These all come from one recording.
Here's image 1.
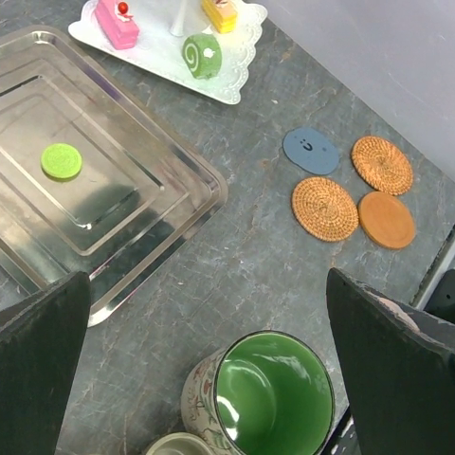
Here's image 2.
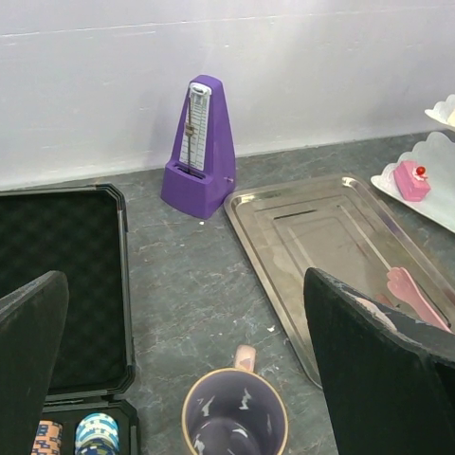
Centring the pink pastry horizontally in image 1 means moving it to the right.
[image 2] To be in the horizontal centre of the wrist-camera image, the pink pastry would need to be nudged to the left.
